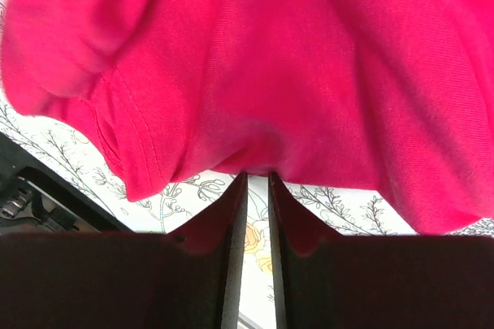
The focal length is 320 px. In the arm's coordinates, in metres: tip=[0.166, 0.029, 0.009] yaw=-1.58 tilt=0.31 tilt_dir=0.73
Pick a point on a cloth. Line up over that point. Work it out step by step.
Cloth: at (349, 62)
Where the gripper would land: (257, 177)
Gap right in the picture ≈ 0.032 m
Gap up in the picture ≈ 0.061 m
Picture right, in the arm's axes = (cos(yaw), sin(yaw)) = (cos(-1.58), sin(-1.58)) = (-0.009, -1.000)
Picture up, in the arm's axes = (-sin(yaw), cos(yaw)) = (1.000, -0.009)
Move = gap right * picture right + gap up * picture up = 0.032 * (-0.009, -1.000) + 0.061 * (1.000, -0.009) = (0.061, -0.033) m
Target = tip + move = (0.166, 0.029) + (0.061, -0.033) = (0.227, -0.004) m
Length of the move = sqrt(0.061^2 + (-0.033)^2) = 0.069 m
Lined up already (within 0.02 m)? 0.069 >= 0.02, so no
